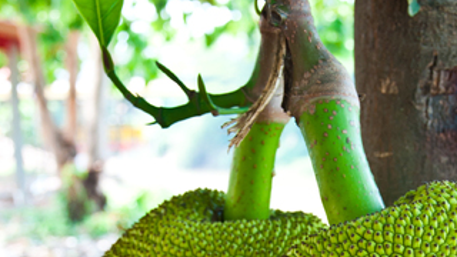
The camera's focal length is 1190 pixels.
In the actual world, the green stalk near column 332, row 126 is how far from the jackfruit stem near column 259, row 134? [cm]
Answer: 8.3
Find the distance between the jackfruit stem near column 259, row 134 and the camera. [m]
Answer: 0.847
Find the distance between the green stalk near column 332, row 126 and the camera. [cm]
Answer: 78.0
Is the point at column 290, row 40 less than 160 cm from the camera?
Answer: Yes.
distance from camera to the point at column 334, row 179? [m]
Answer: 0.775
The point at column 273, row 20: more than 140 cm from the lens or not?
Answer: No.
